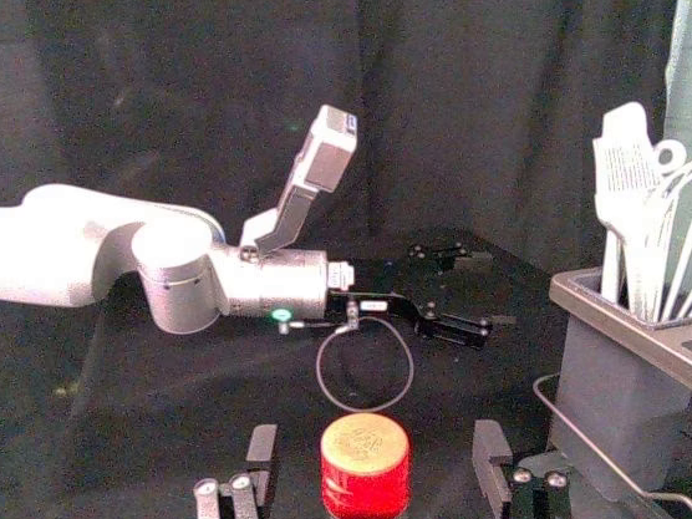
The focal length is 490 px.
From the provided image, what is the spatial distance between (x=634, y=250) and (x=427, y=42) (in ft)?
1.943

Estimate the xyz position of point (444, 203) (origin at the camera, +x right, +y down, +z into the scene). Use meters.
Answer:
(0.175, -0.099, 0.868)

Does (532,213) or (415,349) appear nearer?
(415,349)

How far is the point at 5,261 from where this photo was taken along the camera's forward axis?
35.0 cm

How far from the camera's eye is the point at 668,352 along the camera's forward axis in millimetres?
224

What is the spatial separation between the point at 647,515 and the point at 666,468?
45mm

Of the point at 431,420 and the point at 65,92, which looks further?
the point at 65,92

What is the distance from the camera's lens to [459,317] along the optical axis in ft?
1.255

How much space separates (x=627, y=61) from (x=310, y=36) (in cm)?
50.2

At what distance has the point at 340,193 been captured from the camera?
812 mm

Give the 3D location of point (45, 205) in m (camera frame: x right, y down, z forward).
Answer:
(-0.232, -0.041, 0.374)

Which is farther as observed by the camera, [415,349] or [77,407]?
[415,349]

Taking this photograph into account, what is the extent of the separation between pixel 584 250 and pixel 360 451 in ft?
2.810

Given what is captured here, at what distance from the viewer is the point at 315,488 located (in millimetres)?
353

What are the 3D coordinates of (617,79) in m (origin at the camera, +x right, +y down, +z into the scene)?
(0.438, -0.291, 0.785)

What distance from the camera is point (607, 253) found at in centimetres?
29.0

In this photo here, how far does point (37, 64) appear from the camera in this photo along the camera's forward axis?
66.6 cm

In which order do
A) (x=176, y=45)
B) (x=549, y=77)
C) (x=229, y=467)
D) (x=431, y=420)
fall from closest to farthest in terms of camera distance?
(x=229, y=467) < (x=431, y=420) < (x=176, y=45) < (x=549, y=77)

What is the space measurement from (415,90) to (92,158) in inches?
19.91

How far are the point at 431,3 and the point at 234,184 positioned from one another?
408 mm

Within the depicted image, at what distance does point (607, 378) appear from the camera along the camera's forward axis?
0.275 meters

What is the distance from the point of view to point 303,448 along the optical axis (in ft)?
1.273

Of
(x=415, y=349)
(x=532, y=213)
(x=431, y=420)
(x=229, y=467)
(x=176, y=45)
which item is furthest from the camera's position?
(x=532, y=213)
